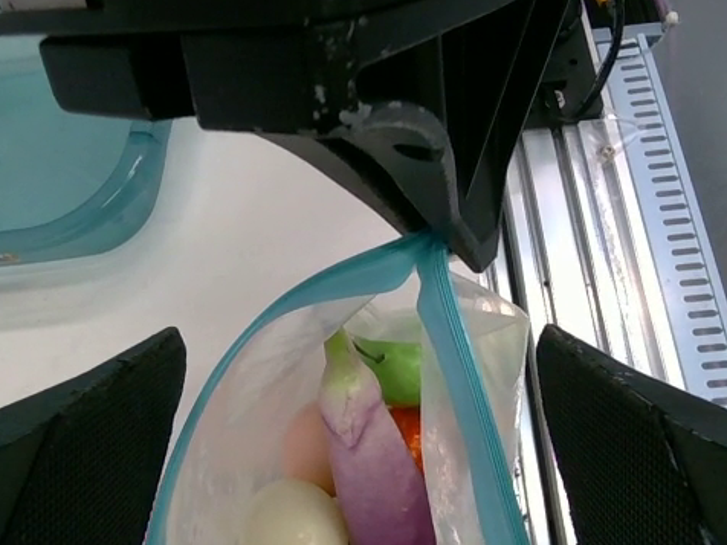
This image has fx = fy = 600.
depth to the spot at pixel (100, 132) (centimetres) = 49.9
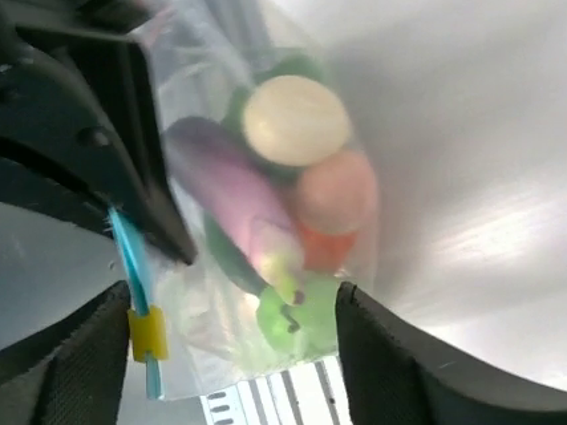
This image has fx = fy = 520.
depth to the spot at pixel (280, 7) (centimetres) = 42.0
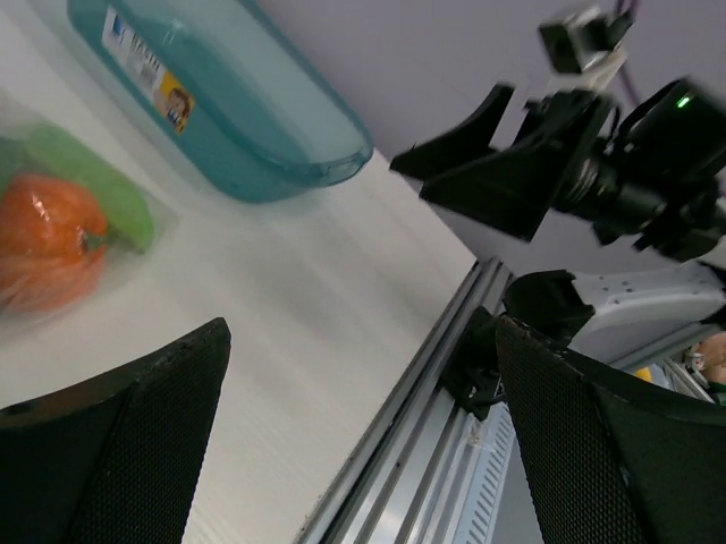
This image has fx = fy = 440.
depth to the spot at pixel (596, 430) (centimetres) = 8.7
